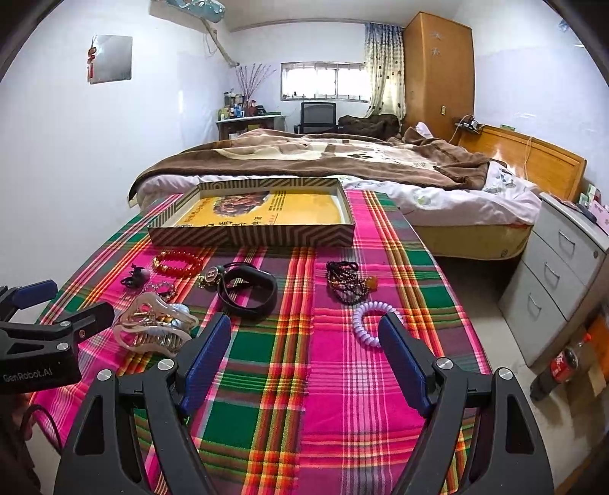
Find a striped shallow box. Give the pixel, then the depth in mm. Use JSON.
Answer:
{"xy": [251, 236], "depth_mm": 317}

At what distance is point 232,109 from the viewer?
7.703 feet

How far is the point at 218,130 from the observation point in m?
2.405

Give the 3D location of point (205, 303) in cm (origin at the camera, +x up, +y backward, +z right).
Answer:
(-5.2, -23.5, -10.5)

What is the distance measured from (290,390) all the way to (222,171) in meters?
0.861

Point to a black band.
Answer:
(249, 291)

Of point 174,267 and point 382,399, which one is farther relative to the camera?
point 174,267

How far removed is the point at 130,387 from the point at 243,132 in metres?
2.951

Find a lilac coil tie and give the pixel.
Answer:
[371, 322]

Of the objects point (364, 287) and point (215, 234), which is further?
point (215, 234)

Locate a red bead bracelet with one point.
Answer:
(179, 263)

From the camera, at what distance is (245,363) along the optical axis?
0.177m

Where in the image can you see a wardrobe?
[438, 72]

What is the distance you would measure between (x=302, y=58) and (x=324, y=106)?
76.6 cm

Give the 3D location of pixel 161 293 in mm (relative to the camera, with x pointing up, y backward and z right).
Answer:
(-45, -238, -166)

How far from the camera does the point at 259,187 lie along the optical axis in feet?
1.661

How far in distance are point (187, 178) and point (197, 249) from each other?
625mm

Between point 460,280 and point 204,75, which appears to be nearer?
point 460,280

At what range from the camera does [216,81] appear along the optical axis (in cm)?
208.0

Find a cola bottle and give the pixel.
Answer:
(563, 362)

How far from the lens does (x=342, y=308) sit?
0.231 metres

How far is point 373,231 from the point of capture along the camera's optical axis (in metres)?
0.364

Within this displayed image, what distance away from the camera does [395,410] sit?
137mm
